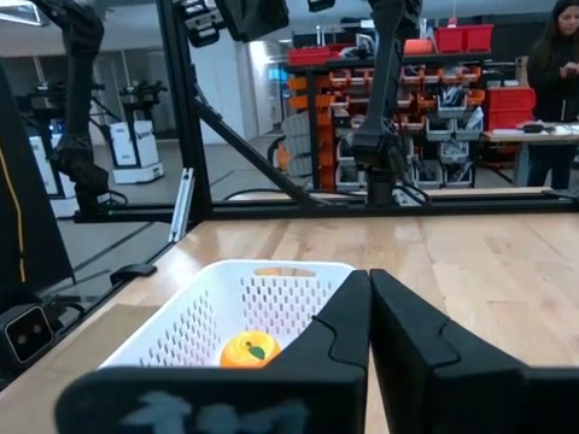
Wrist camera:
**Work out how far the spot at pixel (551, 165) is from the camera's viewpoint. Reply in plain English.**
Seen from the camera, the spot at pixel (551, 165) lies at a depth of 225.2 cm.

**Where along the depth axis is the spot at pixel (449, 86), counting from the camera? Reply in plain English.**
Relative to the camera, the spot at pixel (449, 86) sits at a depth of 202.7 cm.

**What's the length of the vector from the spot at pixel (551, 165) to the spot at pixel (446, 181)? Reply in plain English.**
The vector from the spot at pixel (551, 165) to the spot at pixel (446, 181) has a length of 71.6 cm.

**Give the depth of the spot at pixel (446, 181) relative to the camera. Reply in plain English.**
The distance from the camera to the spot at pixel (446, 181) is 220.4 cm.

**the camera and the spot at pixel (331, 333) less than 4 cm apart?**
nope

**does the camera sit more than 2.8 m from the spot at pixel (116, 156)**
yep

